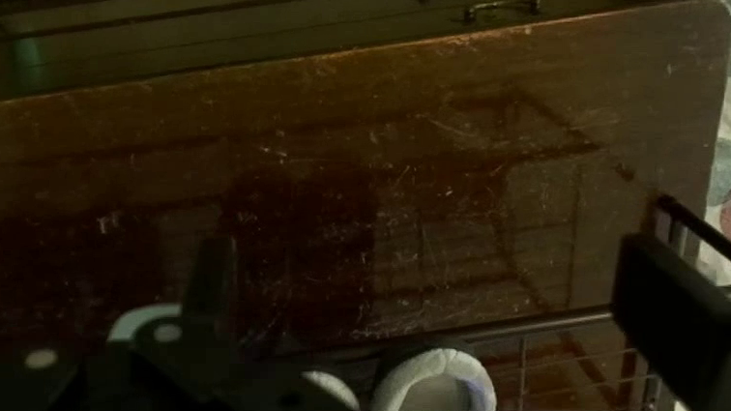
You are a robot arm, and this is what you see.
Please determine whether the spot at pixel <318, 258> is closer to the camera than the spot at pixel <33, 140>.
No
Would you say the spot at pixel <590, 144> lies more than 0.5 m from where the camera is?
Yes
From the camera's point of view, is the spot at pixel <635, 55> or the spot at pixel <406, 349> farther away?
The spot at pixel <635, 55>
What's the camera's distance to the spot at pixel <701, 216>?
0.701 m
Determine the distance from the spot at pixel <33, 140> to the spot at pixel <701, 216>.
0.600 m
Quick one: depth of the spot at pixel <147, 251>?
0.602 m
